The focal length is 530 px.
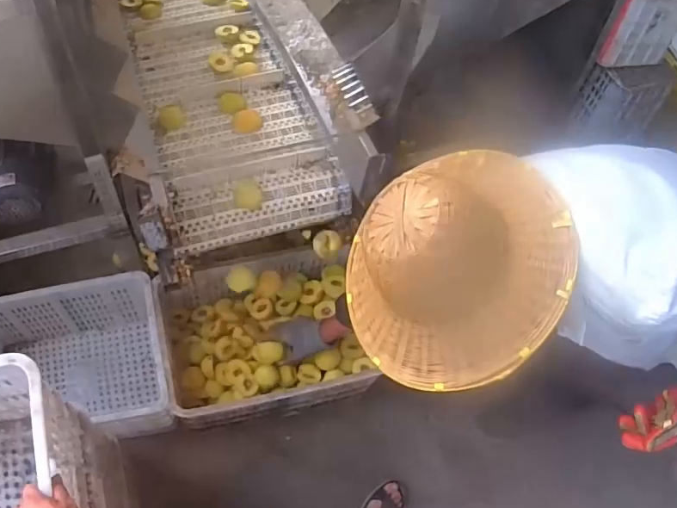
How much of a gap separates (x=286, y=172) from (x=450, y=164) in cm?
46.0

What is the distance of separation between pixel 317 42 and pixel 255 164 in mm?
390

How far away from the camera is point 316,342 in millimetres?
1236

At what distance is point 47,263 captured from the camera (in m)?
1.435

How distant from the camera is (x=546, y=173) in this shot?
710 mm

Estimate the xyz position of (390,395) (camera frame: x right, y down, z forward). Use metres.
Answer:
(0.144, 0.357, 1.326)

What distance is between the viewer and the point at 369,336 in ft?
2.516

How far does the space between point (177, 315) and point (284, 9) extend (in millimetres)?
903

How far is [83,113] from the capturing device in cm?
78.2

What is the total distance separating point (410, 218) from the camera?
0.623m

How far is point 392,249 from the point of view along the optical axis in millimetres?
626

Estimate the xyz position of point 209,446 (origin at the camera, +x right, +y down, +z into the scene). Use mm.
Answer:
(-344, 544, 1390)

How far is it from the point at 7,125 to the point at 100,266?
0.770 metres

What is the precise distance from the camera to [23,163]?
999 mm

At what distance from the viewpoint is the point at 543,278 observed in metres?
0.641

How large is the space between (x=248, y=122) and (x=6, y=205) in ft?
1.924

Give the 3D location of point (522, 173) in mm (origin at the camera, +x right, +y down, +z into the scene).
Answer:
(265, -110, 714)
